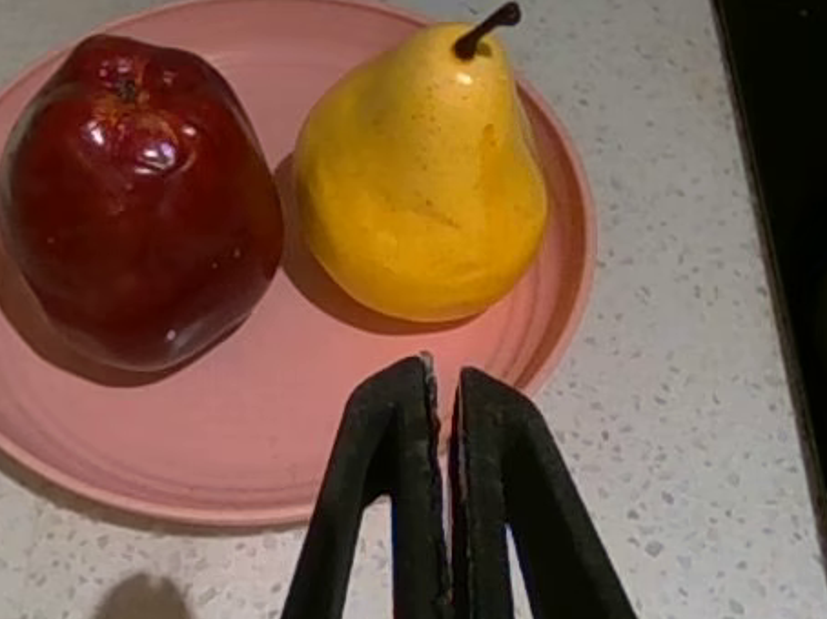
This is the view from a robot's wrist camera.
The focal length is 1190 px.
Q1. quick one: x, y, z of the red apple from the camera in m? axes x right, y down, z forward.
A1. -0.042, -0.062, 0.280

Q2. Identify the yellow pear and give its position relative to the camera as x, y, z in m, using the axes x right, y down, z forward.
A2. 0.028, -0.072, 0.313

